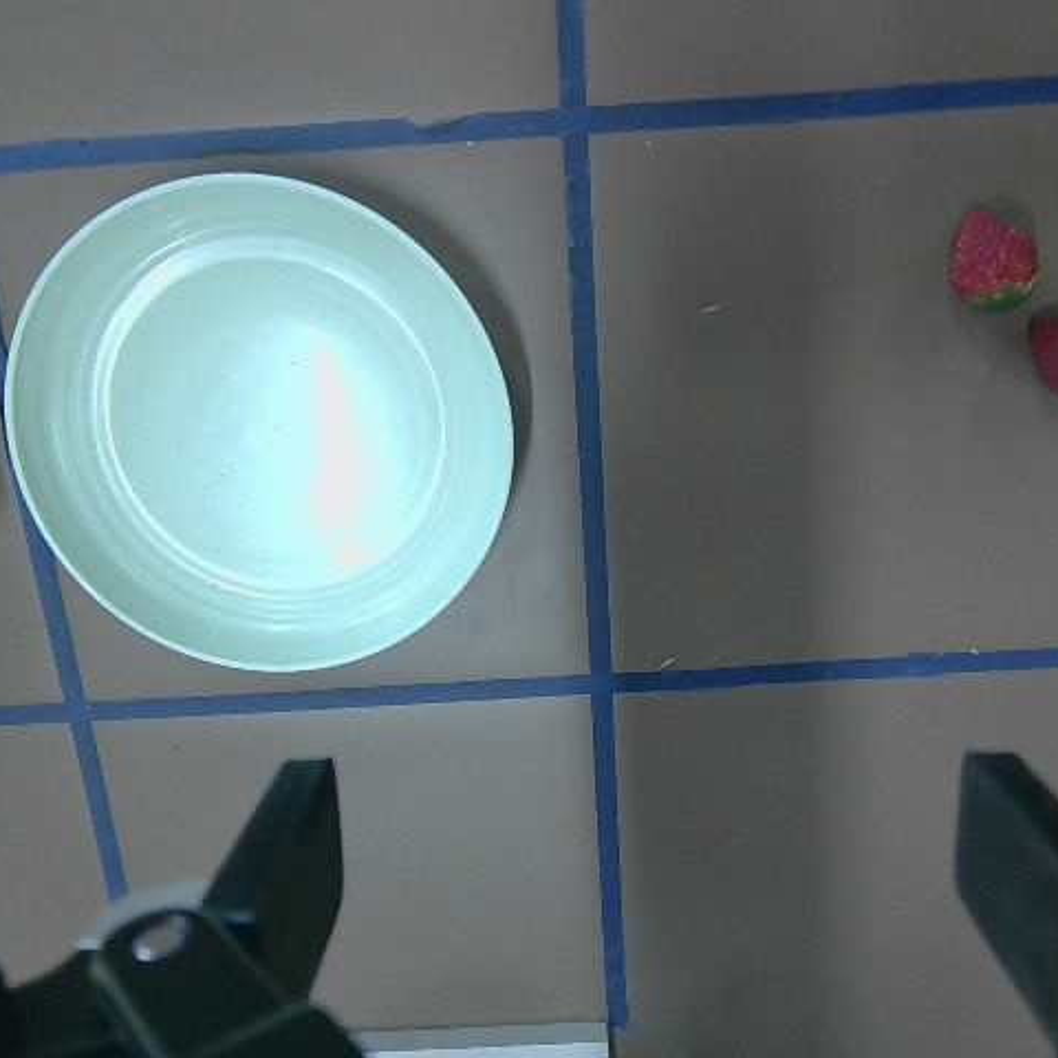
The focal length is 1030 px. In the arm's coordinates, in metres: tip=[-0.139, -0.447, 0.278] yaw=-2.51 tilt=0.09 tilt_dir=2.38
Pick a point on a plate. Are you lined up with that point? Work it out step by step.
Plate: at (258, 408)
Spot straight below the gripper: (604, 421)
Error right in the image ≈ -0.141 m
Error up in the image ≈ 0.009 m
Image right, in the arm's axes = (cos(yaw), sin(yaw)) = (cos(-2.51), sin(-2.51)) = (-0.807, -0.590)
Image up, in the arm's axes = (-sin(yaw), cos(yaw)) = (0.590, -0.807)
Move = error right × image right + error up × image up = -0.141 × (-0.807, -0.590) + 0.009 × (0.590, -0.807) = (0.119, 0.076) m
Goal = tip + move = (-0.139, -0.447) + (0.119, 0.076) = (-0.020, -0.371) m
Length of the move = √(0.119² + 0.076²) = 0.141 m
Lined up (within 0.02 m)? 0.141 ≥ 0.02, so no
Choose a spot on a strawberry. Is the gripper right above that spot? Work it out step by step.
Strawberry: at (992, 270)
Spot straight below the gripper: (604, 421)
Error right in the image ≈ 0.145 m
Error up in the image ≈ 0.059 m
Image right, in the arm's axes = (cos(yaw), sin(yaw)) = (cos(-2.51), sin(-2.51)) = (-0.807, -0.590)
Image up, in the arm's axes = (-sin(yaw), cos(yaw)) = (0.590, -0.807)
Move = error right × image right + error up × image up = 0.145 × (-0.807, -0.590) + 0.059 × (0.590, -0.807) = (-0.082, -0.133) m
Goal = tip + move = (-0.139, -0.447) + (-0.082, -0.133) = (-0.221, -0.580) m
Length of the move = √((-0.082)² + (-0.133)²) = 0.156 m
Lined up (within 0.02 m)? 0.156 ≥ 0.02, so no
